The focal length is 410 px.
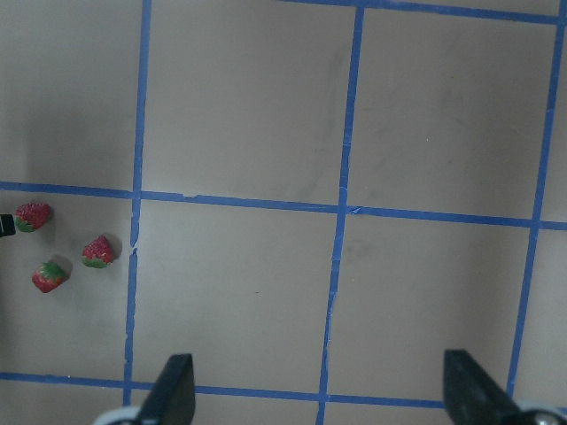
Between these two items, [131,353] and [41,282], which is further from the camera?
[131,353]

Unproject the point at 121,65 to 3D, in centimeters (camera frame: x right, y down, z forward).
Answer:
(-18.6, -17.1, 47.0)

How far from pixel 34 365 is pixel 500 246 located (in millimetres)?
587

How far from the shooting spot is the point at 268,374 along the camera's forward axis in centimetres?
51.0

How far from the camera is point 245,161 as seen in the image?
0.48 meters

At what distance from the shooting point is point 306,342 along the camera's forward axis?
50.7cm

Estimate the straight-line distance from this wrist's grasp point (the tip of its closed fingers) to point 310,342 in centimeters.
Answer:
36.2

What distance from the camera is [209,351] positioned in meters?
0.51

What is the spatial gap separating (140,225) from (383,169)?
296 millimetres

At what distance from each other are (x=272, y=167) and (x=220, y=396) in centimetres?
29.0

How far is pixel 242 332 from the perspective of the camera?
504 mm

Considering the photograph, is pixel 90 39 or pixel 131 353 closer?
pixel 90 39

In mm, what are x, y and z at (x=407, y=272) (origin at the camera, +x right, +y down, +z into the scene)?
(150, 71, 502)

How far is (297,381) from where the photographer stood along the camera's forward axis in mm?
512

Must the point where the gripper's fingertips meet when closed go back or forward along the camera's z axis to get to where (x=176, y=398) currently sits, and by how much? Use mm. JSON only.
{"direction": "back", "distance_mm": 36}

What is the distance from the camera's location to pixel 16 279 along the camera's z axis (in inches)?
19.31

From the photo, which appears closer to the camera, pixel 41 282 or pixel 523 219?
pixel 41 282

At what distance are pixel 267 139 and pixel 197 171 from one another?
0.297 ft

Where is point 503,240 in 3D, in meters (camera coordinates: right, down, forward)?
(0.267, 0.032, 0.500)

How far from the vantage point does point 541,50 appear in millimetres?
478

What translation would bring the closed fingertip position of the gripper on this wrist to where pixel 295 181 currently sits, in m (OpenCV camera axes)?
(0.001, -0.097, 0.327)

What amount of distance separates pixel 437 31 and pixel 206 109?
11.06 inches

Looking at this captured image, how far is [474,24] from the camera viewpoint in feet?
1.55

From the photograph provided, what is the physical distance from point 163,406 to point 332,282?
1.315ft

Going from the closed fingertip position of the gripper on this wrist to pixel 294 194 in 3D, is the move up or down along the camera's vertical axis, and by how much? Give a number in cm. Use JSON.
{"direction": "up", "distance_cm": 8.1}
